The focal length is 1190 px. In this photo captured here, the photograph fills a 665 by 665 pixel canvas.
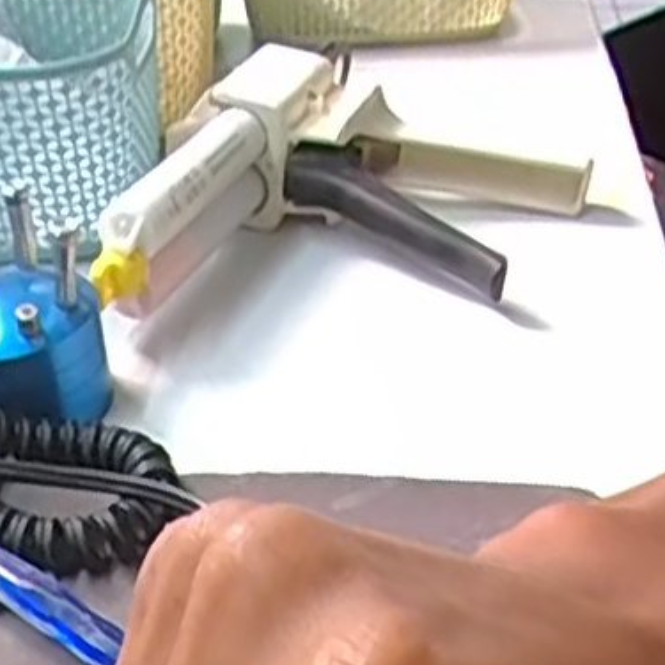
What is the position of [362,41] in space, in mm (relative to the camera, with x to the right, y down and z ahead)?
(17, -167, 696)

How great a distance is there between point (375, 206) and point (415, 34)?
0.256 meters

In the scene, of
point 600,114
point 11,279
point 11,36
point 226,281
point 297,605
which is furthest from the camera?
point 600,114

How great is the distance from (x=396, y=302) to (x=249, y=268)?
0.196ft

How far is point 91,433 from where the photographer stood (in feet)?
1.168

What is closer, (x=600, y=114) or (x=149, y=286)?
(x=149, y=286)

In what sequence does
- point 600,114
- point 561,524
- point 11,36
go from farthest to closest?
point 600,114, point 11,36, point 561,524

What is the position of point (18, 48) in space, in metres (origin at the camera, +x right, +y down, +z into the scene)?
(-0.136, -0.123, 0.521)

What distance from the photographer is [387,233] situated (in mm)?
456

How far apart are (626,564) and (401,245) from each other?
257 millimetres

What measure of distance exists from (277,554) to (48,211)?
33.9 cm

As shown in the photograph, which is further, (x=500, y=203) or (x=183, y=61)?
(x=183, y=61)

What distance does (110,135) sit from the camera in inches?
17.83

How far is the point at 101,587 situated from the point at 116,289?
0.119 meters

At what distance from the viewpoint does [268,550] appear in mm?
143

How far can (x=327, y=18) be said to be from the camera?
26.44 inches

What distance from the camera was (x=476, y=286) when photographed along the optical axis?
0.434m

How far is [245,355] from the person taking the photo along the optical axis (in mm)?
413

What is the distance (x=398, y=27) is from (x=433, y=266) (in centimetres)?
27.4

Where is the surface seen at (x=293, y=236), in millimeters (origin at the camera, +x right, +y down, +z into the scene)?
(-16, -39, 493)

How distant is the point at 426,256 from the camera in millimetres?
445

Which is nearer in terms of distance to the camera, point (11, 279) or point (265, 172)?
point (11, 279)

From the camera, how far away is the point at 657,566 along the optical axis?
0.208 m
